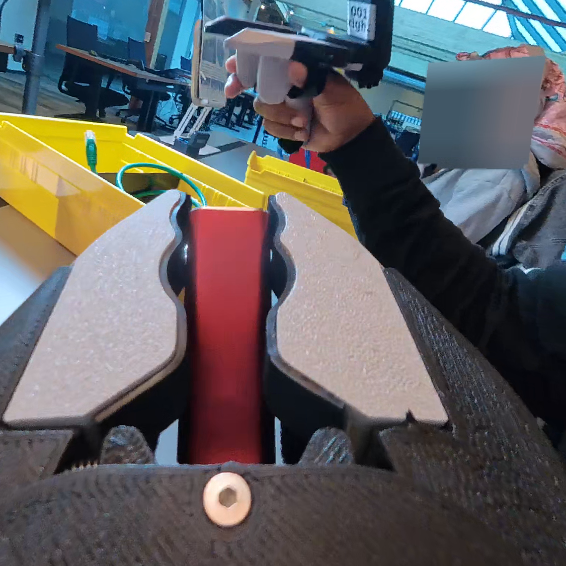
> Of the red switch at (224, 328) and the yellow bin at (42, 177), which has the smaller depth? Use a full sentence.
In the depth comparison of the red switch at (224, 328) and the yellow bin at (42, 177), the closer one is the red switch.
> Depth estimate for pixel (1, 157), please. Use a full sentence.
The range from the camera to pixel (1, 157) is 42.0 centimetres.
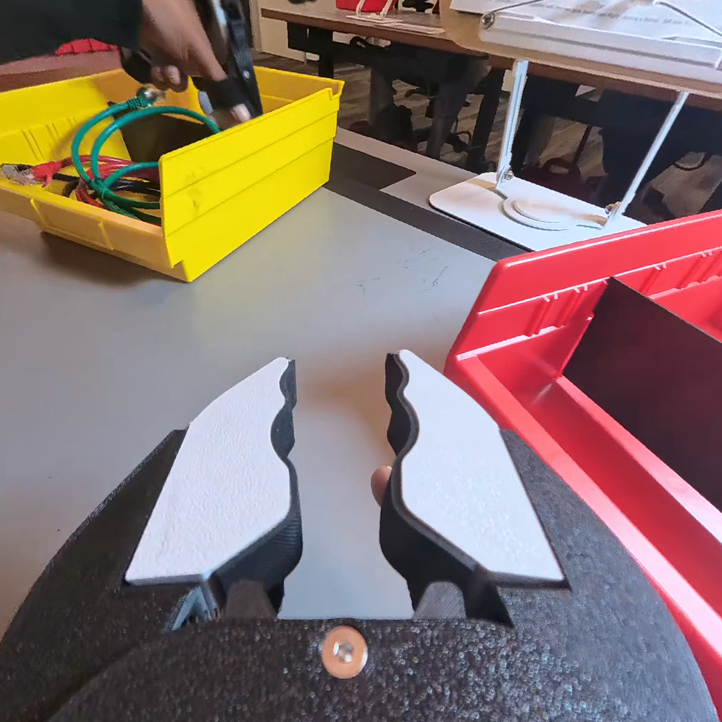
> Of the red bin at (626, 374) and the white stand at (529, 207), which has the smaller depth? Use a full sentence.
In the depth comparison of the red bin at (626, 374) and the white stand at (529, 207), the closer one is the red bin.
> Depth estimate for the yellow bin at (244, 178), please. Use a full sentence.
The range from the camera to the yellow bin at (244, 178) is 34.0 centimetres.
